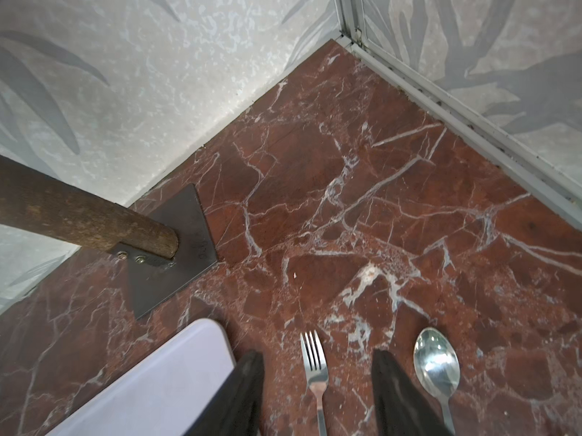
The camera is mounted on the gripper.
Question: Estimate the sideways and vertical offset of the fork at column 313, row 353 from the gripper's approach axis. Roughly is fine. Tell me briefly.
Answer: Go 1 centimeter to the left and 15 centimeters down.

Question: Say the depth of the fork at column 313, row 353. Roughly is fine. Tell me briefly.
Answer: Approximately 26 centimeters.

